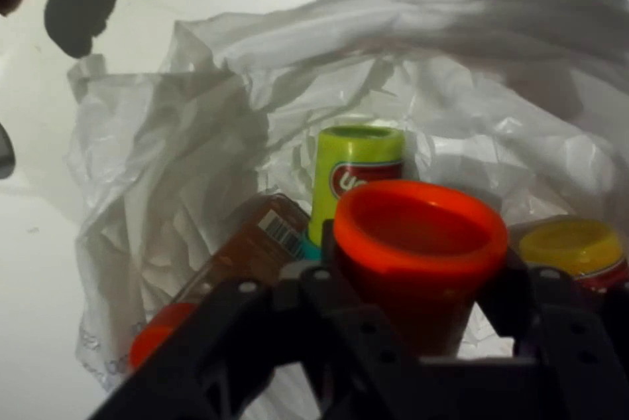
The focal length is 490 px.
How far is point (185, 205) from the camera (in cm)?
22.5
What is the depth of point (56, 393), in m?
0.403
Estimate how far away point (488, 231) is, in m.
0.157
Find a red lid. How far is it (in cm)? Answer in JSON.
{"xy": [417, 231], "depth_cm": 16.6}
